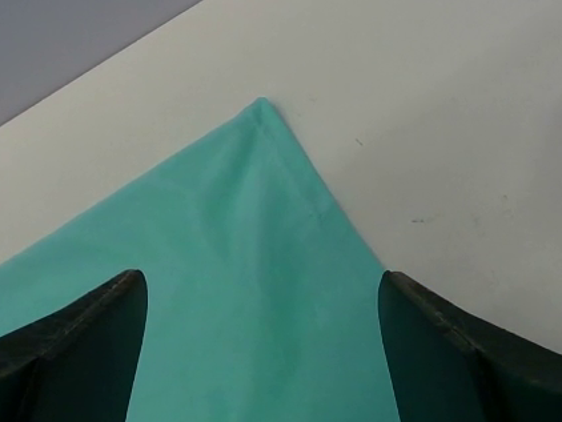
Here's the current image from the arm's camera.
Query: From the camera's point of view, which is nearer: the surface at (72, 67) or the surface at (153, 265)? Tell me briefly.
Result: Pretty sure it's the surface at (153, 265).
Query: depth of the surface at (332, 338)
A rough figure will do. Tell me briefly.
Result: About 27 centimetres from the camera.
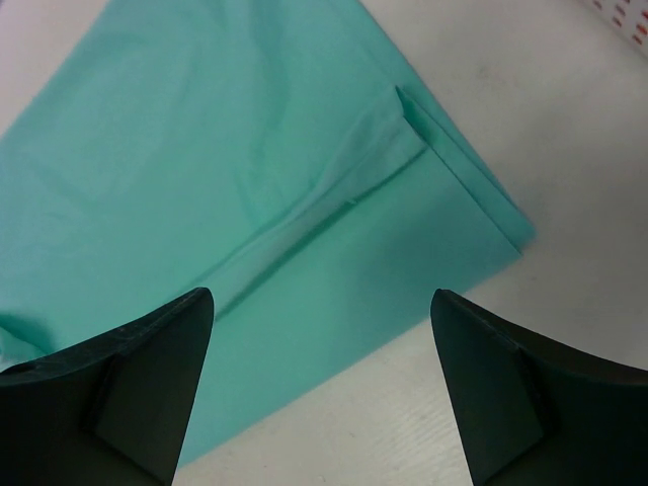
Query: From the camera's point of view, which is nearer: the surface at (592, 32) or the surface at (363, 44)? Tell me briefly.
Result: Pretty sure it's the surface at (592, 32).
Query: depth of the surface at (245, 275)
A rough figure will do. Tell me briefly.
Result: About 26 centimetres from the camera.
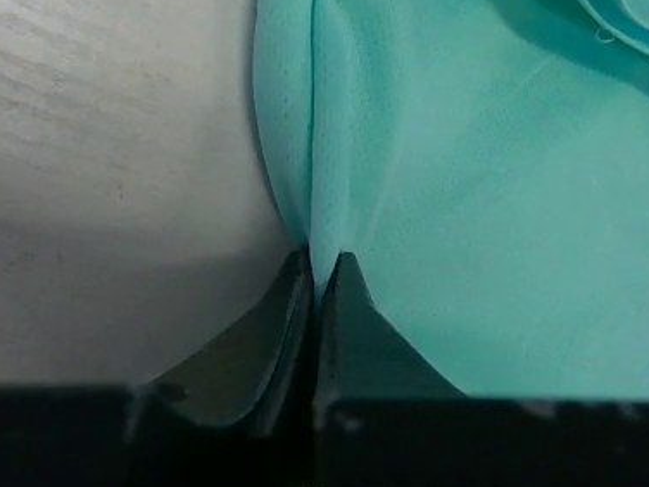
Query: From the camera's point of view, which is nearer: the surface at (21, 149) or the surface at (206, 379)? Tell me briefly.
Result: Pretty sure it's the surface at (206, 379).
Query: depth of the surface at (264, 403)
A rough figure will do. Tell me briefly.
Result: About 7 centimetres from the camera.
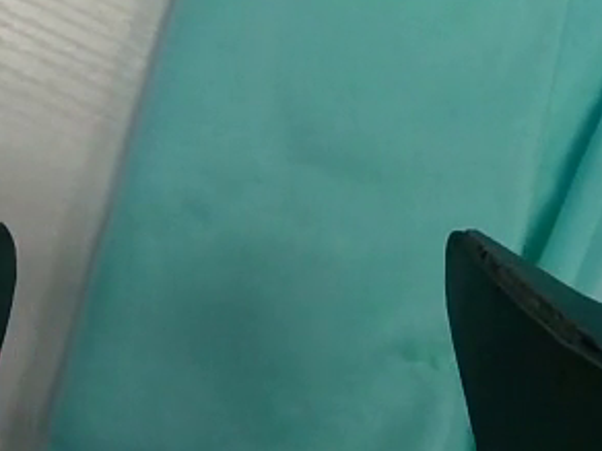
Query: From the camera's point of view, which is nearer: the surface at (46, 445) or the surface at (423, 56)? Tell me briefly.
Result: Pretty sure it's the surface at (46, 445).
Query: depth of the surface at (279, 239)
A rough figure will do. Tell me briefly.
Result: About 21 centimetres from the camera.
